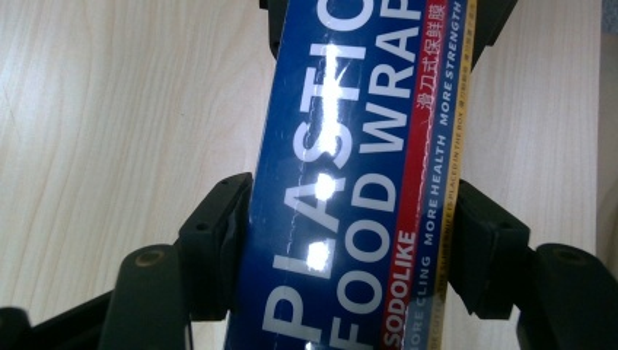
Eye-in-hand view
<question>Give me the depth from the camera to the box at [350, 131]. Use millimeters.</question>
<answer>66 millimeters</answer>
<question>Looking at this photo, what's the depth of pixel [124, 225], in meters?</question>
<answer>0.211 meters</answer>
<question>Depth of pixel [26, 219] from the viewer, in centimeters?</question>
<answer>21.3 centimeters</answer>
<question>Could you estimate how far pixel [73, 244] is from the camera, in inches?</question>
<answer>8.3 inches</answer>
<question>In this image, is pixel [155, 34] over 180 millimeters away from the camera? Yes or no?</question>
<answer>yes</answer>
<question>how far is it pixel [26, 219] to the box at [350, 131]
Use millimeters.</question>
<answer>251 millimeters</answer>
